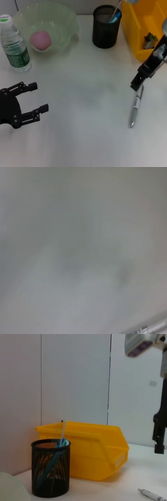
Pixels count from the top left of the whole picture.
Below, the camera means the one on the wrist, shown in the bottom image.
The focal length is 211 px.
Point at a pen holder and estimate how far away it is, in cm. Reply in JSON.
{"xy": [50, 473], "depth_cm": 43.5}
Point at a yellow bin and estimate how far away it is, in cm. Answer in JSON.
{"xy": [93, 449], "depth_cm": 50.3}
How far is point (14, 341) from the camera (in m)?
0.51
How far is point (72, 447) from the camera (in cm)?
52.4
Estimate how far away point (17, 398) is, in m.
0.53
